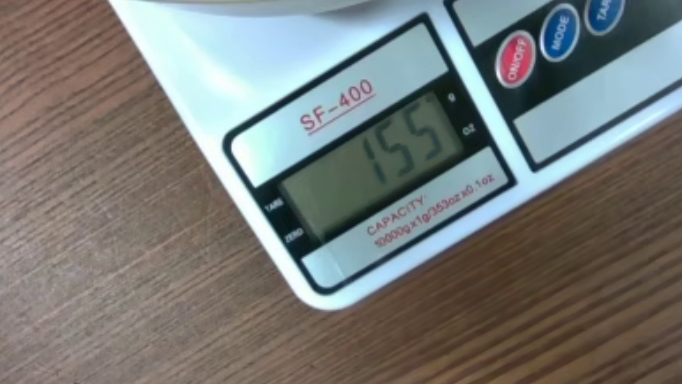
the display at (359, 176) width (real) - 2.0 cm
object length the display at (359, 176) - 5.1 cm
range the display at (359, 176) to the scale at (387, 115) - 1.9 cm
